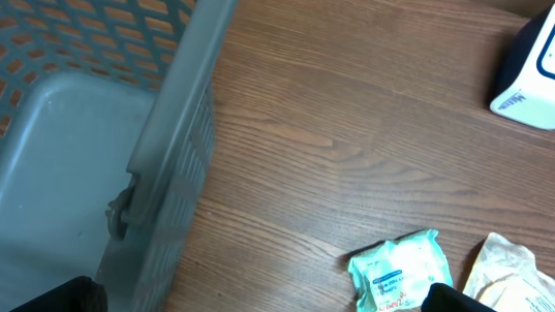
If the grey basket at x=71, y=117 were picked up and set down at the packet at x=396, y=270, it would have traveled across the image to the right.
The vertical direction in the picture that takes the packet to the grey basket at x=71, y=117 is up.
